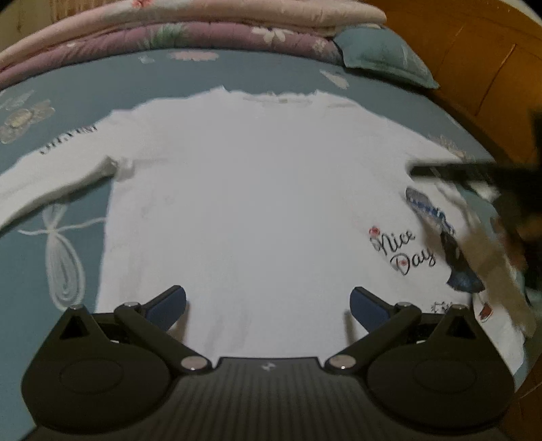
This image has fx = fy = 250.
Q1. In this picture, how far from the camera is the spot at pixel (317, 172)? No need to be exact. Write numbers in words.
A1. Twenty-seven centimetres

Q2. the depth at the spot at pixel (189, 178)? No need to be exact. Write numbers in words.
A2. Twenty-three centimetres

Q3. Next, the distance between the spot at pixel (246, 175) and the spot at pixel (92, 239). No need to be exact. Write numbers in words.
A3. Sixteen centimetres

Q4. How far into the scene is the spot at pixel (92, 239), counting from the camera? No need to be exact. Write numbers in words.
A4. Seventeen centimetres

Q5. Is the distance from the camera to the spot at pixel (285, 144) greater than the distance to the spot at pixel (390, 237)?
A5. Yes

